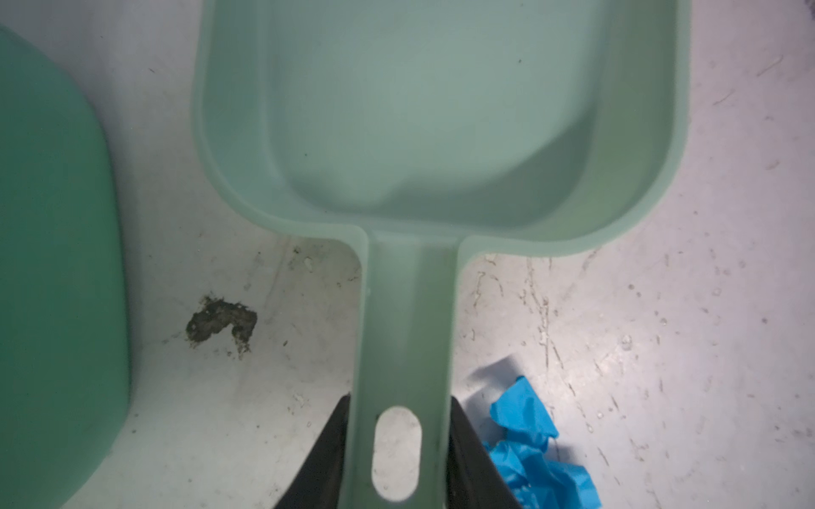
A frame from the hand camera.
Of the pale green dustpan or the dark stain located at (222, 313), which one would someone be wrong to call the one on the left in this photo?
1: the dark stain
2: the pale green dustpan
2
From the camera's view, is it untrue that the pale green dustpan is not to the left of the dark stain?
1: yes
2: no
2
